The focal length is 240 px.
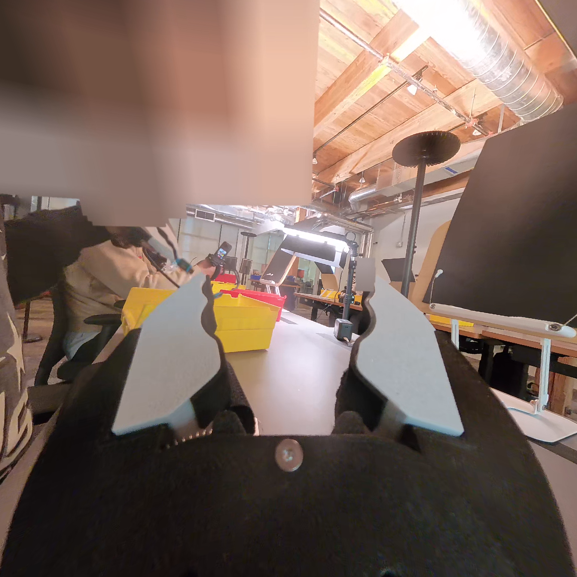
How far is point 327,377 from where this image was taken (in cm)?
45.9

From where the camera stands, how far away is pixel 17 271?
35.3 centimetres

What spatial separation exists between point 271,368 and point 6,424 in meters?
0.335

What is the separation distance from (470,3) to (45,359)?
2.911 meters

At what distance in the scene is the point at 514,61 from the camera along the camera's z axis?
177.7 cm

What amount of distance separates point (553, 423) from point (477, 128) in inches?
141.49

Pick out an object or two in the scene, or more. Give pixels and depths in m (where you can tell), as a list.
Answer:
- grey table (293, 359): 0.539 m
- silver duct (499, 56): 1.721 m
- red bin (268, 299)
- large black board (515, 237): 0.449 m

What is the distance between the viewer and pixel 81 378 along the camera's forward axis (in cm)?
29.4

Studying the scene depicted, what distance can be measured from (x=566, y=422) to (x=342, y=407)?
396 mm

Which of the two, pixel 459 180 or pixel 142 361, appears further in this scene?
pixel 459 180

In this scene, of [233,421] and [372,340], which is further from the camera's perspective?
[372,340]

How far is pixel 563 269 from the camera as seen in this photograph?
37.6cm

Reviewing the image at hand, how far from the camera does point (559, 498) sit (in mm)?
238

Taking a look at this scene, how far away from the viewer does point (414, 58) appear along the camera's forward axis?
260.8 centimetres

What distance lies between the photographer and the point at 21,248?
358 mm

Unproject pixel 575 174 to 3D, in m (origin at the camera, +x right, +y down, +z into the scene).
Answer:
(0.487, -0.193, 0.411)

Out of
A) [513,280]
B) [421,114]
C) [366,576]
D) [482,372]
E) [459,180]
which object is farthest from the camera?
[459,180]

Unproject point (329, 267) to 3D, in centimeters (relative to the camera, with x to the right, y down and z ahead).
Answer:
(52.7, -27.0, 308.8)
